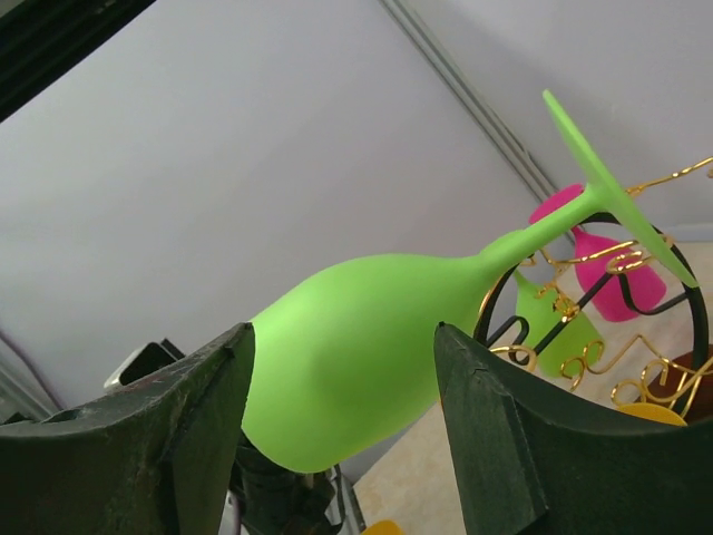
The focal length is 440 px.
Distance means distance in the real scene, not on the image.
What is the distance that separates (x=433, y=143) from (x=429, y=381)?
811mm

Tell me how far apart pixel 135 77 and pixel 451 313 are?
86.1 centimetres

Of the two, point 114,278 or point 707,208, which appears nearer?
point 707,208

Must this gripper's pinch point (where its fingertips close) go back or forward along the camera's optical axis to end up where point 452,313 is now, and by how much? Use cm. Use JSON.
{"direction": "forward", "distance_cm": 2.1}

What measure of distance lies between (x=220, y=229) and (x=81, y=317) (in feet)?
0.997

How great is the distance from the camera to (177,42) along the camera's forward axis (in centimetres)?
81.1

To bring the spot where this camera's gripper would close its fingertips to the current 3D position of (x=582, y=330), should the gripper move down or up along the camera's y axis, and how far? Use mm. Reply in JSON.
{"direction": "down", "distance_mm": 45}

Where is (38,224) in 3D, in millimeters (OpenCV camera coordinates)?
(-582, -85, 790)

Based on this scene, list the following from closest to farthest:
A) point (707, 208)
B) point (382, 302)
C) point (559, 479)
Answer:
1. point (559, 479)
2. point (382, 302)
3. point (707, 208)

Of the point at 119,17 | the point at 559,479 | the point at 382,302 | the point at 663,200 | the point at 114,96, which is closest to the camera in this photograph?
the point at 559,479

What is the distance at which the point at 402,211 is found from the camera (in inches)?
35.78

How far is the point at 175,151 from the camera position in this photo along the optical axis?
82.2 centimetres

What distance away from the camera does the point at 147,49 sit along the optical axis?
0.803m

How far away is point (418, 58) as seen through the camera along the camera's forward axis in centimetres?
89.3

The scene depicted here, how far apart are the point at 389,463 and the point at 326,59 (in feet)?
2.604

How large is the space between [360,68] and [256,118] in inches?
9.13

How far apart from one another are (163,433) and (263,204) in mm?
812

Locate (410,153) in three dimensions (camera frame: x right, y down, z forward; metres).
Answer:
(0.112, -0.244, 0.904)

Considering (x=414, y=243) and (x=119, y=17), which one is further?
(x=119, y=17)

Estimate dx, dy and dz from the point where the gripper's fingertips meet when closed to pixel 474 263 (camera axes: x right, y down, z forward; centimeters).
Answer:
(5.1, -2.3, 2.5)

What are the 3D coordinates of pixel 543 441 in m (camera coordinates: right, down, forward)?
(0.029, 0.027, 0.067)

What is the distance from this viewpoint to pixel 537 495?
0.069 meters

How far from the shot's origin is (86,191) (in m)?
0.800

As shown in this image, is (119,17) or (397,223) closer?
(397,223)

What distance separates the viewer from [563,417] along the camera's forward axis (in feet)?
0.231

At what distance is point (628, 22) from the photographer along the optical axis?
1.841 ft

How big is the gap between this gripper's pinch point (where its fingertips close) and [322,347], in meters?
0.025
